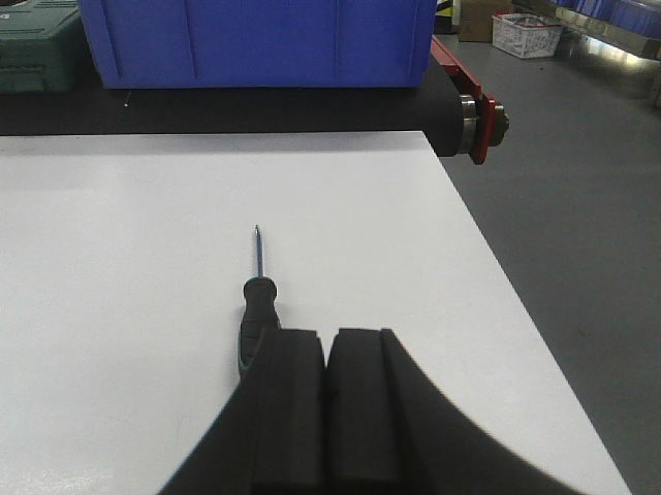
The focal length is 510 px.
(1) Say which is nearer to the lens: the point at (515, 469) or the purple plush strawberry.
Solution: I can't find the purple plush strawberry in this picture.
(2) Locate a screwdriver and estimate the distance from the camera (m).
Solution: (256, 297), 0.363 m
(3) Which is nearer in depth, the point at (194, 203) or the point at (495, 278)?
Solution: The point at (495, 278).
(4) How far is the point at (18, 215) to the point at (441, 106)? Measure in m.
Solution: ~0.521 m.
